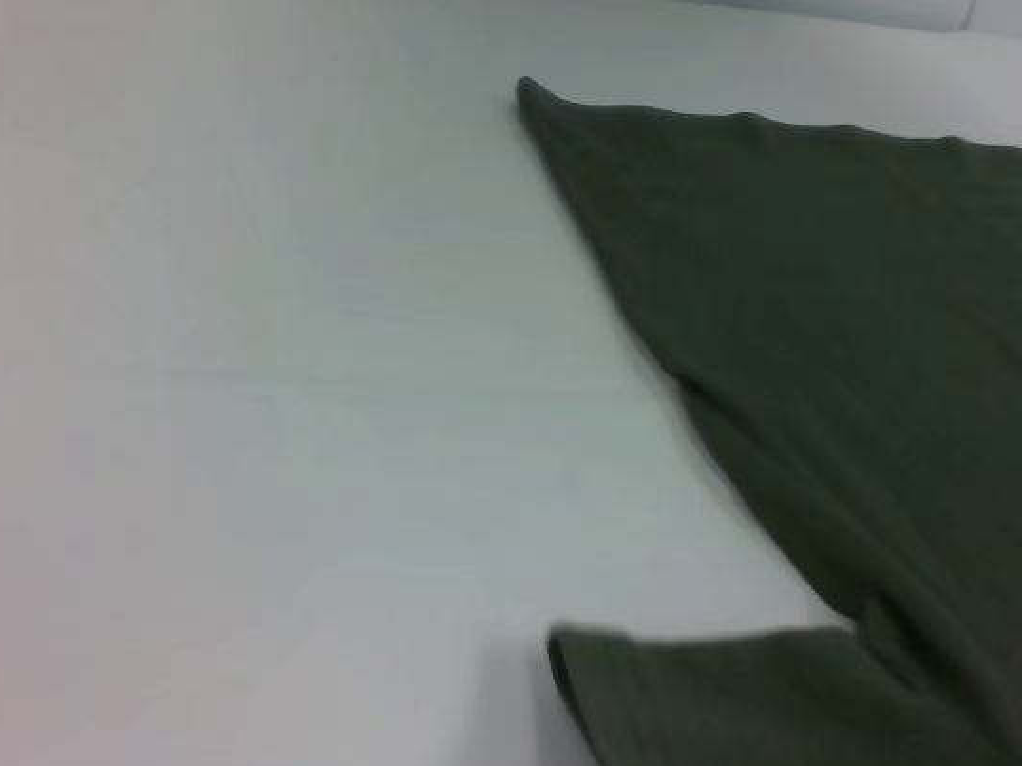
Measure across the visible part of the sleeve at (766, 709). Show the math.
Physical size ~ 9.6 cm
Opposite edges: (570, 709), (954, 709)
Size in the image = 954 - 570 = 384 px
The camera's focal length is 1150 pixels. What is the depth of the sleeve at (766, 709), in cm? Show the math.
Distance from the camera = focal length * physical size / size in the image = 1150 * 9.6 / 384 = 28.8 cm
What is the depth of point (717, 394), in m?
0.41
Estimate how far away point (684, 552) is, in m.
0.33
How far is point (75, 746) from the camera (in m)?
0.25
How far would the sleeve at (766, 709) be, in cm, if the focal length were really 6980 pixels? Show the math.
Distance from the camera = focal length * physical size / size in the image = 6980 * 9.6 / 384 = 174.5 cm
